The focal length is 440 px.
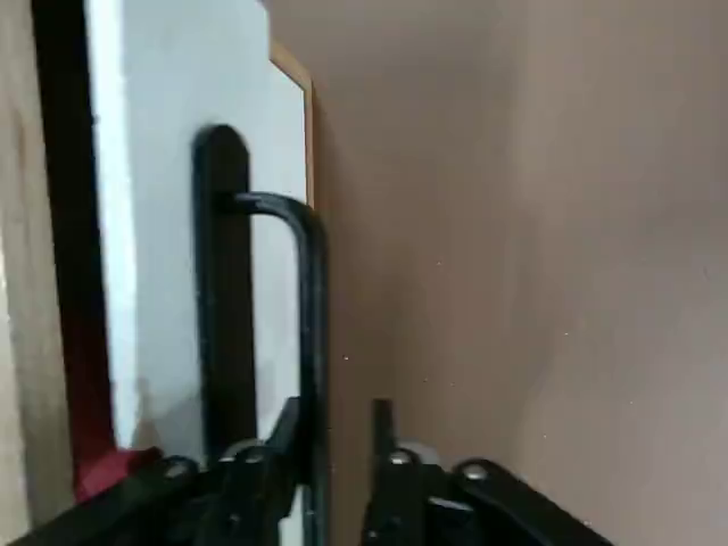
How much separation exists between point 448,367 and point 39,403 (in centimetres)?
22.7

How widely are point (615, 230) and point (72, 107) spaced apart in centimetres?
26.3

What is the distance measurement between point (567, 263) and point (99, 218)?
0.792 feet

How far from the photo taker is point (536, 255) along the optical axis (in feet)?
0.87

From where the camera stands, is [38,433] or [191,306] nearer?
[38,433]

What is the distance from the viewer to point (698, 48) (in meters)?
0.24

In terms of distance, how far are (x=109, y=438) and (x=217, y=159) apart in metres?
0.08

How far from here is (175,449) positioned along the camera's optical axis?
119 mm

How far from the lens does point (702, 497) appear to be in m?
0.26

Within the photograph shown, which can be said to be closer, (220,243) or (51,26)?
(51,26)

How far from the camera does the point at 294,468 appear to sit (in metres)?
0.12

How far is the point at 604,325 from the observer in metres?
0.26

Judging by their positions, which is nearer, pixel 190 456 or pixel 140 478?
pixel 140 478

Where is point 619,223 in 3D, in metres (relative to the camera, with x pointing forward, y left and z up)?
(0.254, -0.147, 0.032)

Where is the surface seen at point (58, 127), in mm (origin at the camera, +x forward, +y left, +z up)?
(102, 72, 35)

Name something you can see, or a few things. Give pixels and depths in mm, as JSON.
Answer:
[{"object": "thin dark bar handle", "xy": [308, 284], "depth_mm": 120}]

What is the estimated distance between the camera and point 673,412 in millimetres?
256

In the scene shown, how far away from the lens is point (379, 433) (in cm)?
12.4
